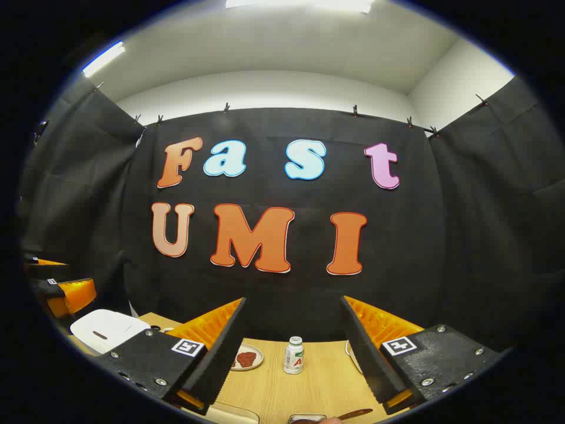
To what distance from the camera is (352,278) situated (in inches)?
28.83

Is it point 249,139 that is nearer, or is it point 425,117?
point 249,139

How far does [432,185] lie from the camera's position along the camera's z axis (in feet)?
2.71

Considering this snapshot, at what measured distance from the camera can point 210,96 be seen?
1.32 m

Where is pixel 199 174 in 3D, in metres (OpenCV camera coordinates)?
(-0.417, -0.217, 0.870)

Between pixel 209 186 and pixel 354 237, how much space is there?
2.348 ft

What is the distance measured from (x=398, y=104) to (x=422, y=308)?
2090 millimetres

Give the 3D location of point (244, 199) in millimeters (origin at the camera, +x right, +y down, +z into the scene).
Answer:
(-170, -64, 834)

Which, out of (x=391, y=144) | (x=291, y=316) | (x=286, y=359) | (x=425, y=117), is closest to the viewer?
(x=286, y=359)

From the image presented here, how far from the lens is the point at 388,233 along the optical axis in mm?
770

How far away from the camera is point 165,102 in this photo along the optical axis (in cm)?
128.0

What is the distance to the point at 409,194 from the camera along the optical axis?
32.12 inches

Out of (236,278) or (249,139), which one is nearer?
(236,278)

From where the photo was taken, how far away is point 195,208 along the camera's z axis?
0.83 meters

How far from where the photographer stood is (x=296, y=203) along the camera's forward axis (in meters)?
0.82

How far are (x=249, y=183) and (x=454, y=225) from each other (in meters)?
1.08

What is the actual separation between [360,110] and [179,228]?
1.71 metres
